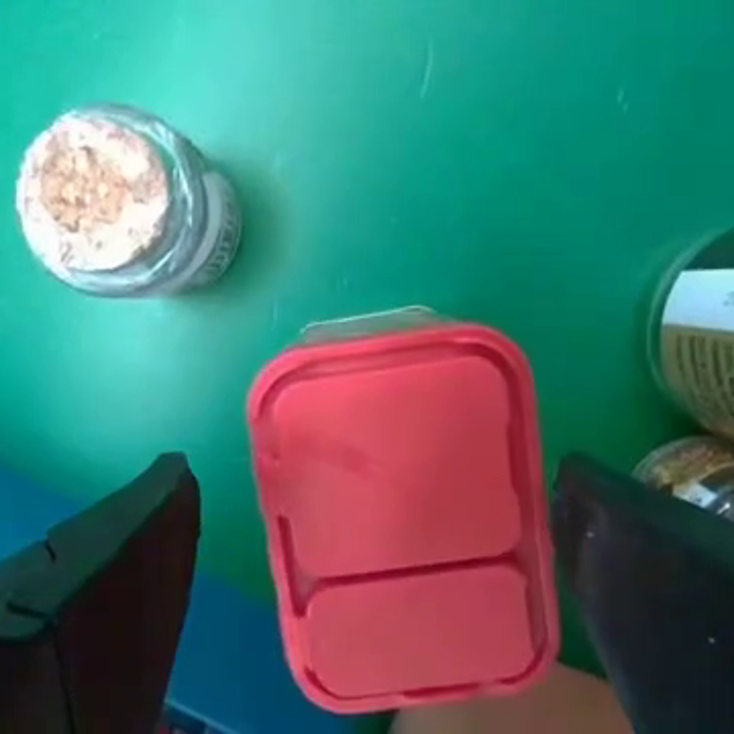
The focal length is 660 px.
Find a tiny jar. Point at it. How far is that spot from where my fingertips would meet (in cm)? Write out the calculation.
Where the fingertips would meet: pixel (373, 488), depth ≈ 11.0 cm
Tiny jar: pixel (127, 204), depth ≈ 12.3 cm
Ahead = object depth - fingertip depth = 12.3 - 11.0 = 1.3 cm
Right of the fingertips ≈ -4.5 cm
Down from the fingertips ≈ -5.1 cm
Straight-line distance = sqrt(ahead^2 + right^2 + down^2) = sqrt(1.3^2 + (-4.5)^2 + (-5.1)^2) = 6.9 cm
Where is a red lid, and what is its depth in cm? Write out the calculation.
Position in the image: (390, 414)
Opposite edges: (267, 536), (542, 499)
Apparent span = sqrt((542 - 267)^2 + (536 - 499)^2) = 277 px
Actual span ≈ 4.5 cm
Depth = focal length * actual span / apparent span = 660 * 4.5 / 277 = 10.7 cm
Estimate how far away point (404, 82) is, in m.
0.176
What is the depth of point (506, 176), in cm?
17.8
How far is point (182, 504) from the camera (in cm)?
9.2
